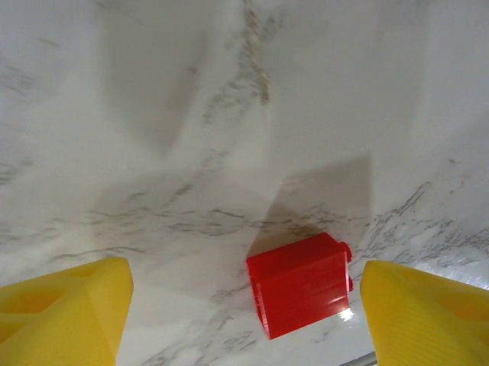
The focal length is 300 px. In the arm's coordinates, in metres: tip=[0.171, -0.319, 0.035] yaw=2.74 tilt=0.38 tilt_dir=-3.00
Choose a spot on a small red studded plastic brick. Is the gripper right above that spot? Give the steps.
Small red studded plastic brick: at (301, 281)
Spot straight below the gripper: (226, 237)
Offset right in the picture ≈ 0.025 m
Offset up in the picture ≈ -0.016 m
Picture right, in the arm's axes = (cos(yaw), sin(yaw)) = (cos(2.74), sin(2.74)) = (-0.920, 0.391)
Picture up, in the arm's axes = (-sin(yaw), cos(yaw)) = (-0.391, -0.920)
Move = offset right × picture right + offset up × picture up = 0.025 × (-0.920, 0.391) + (-0.016) × (-0.391, -0.920) = (-0.017, 0.024) m
Target = tip + move = (0.171, -0.319) + (-0.017, 0.024) = (0.154, -0.295) m
Distance to move = √((-0.017)² + 0.024²) = 0.029 m
Lined up (within 0.02 m)? 0.029 ≥ 0.02, so no
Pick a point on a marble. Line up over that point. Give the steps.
Marble: at (147, 154)
Spot straight below the gripper: (226, 237)
Offset right in the picture ≈ -0.027 m
Offset up in the picture ≈ 0.034 m
Picture right, in the arm's axes = (cos(yaw), sin(yaw)) = (cos(2.74), sin(2.74)) = (-0.920, 0.391)
Picture up, in the arm's axes = (-sin(yaw), cos(yaw)) = (-0.391, -0.920)
Move = offset right × picture right + offset up × picture up = -0.027 × (-0.920, 0.391) + 0.034 × (-0.391, -0.920) = (0.012, -0.042) m
Target = tip + move = (0.171, -0.319) + (0.012, -0.042) = (0.183, -0.361) m
Distance to move = √(0.012² + (-0.042)²) = 0.044 m
Lined up to begin with (within 0.02 m)? 0.044 ≥ 0.02, so no
